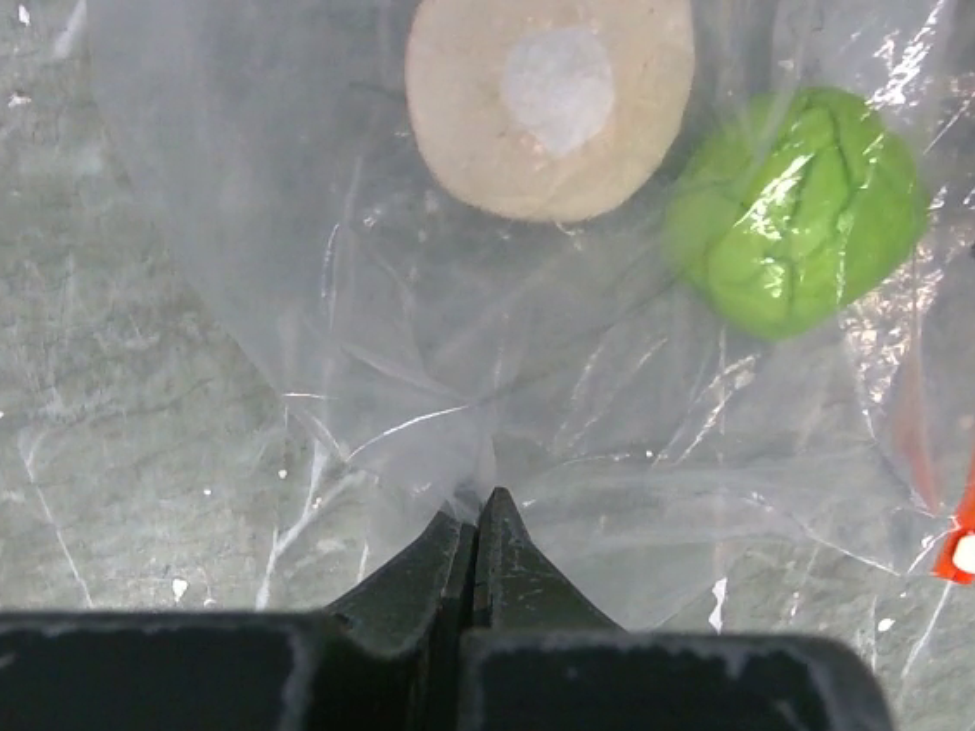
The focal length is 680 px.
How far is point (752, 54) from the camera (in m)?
0.203
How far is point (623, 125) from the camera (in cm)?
17.4
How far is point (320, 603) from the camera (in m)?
0.227
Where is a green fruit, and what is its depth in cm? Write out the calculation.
Pixel: (797, 211)
Endpoints: (701, 289), (887, 131)
Size in the image = √((887 − 701)² + (289 − 131)²) = 244 px
Actual size ≈ 7.0 cm
Distance from the camera = focal length × actual size ÷ size in the image = 680 × 7.0 ÷ 244 = 19.5 cm
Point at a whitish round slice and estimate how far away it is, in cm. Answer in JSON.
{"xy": [547, 104], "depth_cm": 16.9}
